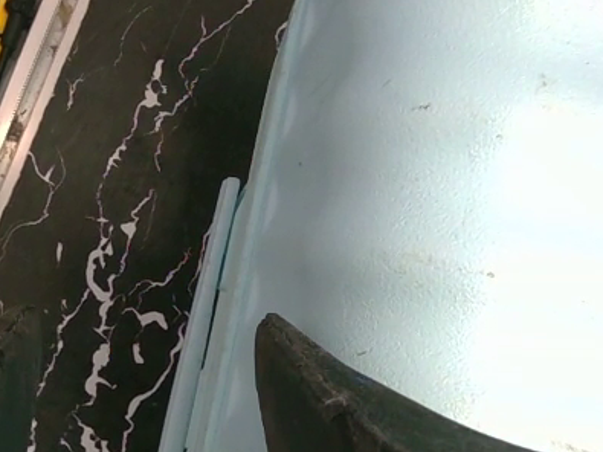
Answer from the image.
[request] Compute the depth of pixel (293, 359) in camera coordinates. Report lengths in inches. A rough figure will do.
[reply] Approx. 5 in
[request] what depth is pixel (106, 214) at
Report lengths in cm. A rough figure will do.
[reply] Approx. 34 cm
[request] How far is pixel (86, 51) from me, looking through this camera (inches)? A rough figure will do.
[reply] Approx. 13 in
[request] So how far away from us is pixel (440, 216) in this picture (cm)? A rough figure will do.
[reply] Approx. 18 cm
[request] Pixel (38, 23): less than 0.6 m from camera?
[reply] Yes
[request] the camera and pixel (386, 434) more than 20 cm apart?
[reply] No
